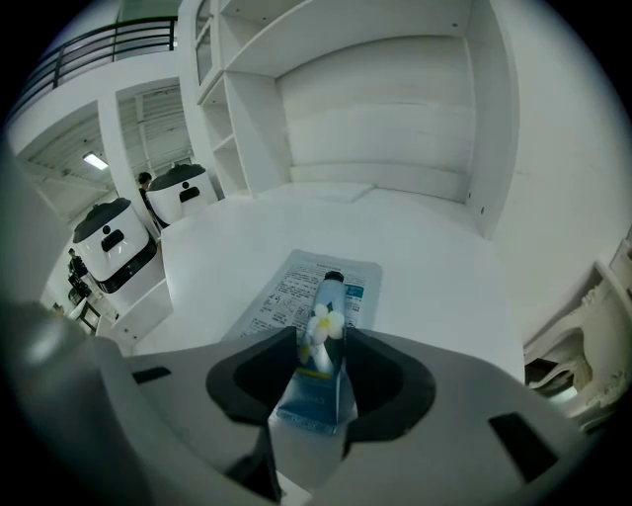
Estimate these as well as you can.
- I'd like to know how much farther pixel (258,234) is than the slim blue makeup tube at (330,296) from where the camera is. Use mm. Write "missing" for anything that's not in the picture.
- ~147 millimeters.
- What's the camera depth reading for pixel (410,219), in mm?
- ~257 millimeters.
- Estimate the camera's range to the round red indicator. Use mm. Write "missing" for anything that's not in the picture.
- missing
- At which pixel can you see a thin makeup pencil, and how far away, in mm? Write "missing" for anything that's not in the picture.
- missing
